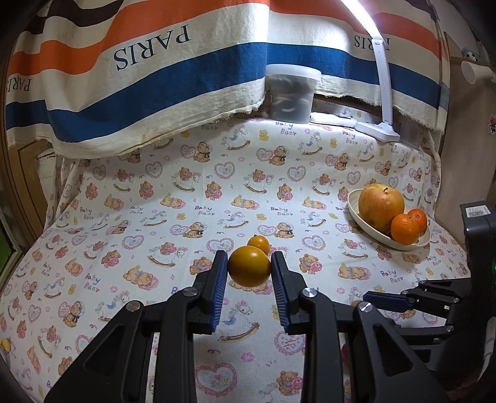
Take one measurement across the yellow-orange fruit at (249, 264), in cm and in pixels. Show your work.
Real size ≈ 2.7 cm
Endpoints: (249, 245), (249, 287)
Size in the image = 287 - 245 = 42 px
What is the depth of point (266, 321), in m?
0.159
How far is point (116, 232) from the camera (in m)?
0.253
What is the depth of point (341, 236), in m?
0.272
